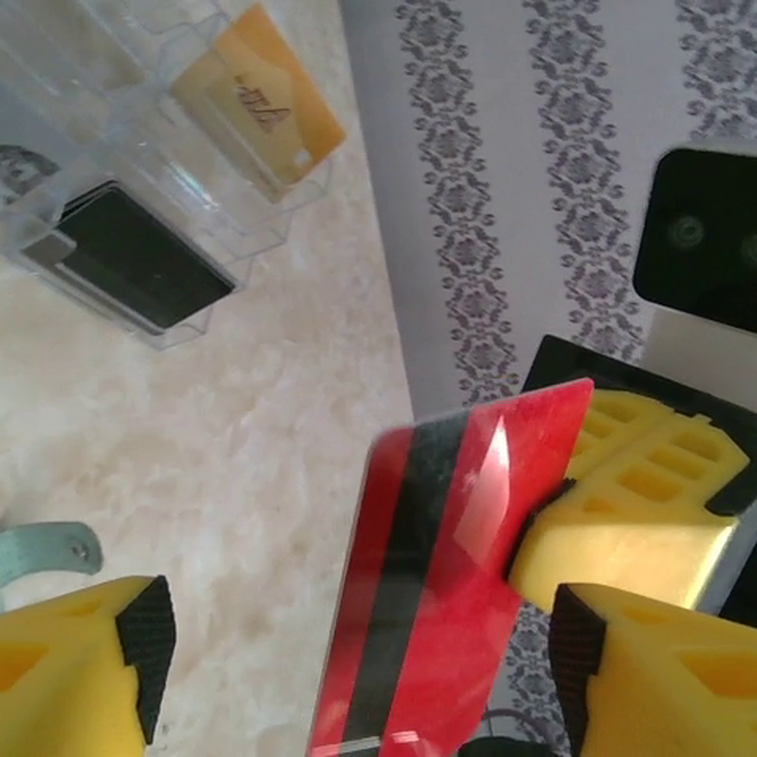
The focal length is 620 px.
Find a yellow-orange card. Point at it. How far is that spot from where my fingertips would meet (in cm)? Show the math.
Where the fingertips would meet: at (362, 610), depth ≈ 9.4 cm
Yellow-orange card: at (276, 92), depth ≈ 29.2 cm
Ahead = object depth - fingertip depth = 29.2 - 9.4 = 19.8 cm
Right of the fingertips ≈ -3.9 cm
Down from the fingertips ≈ -17.2 cm
Distance = √(ahead² + right² + down²) = √(19.8² + (-3.9)² + (-17.2)²) = 26.5 cm
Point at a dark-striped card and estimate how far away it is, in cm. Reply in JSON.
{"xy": [407, 568], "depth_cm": 9.0}
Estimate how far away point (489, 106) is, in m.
0.65
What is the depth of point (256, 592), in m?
0.40
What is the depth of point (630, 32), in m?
0.58
